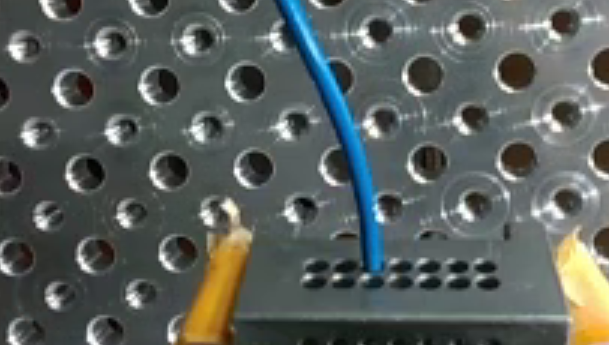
In the comparison between the spot at (589, 304) and the spot at (139, 253), the closer to the camera is the spot at (589, 304).
The image puts the spot at (130, 292) at a depth of two hundred twenty-three millimetres.
From the lens, the spot at (319, 211) is about two hundred eight millimetres away.
The camera's distance to the spot at (346, 28) is greater than its distance to the spot at (328, 274) by eighty-two millimetres.
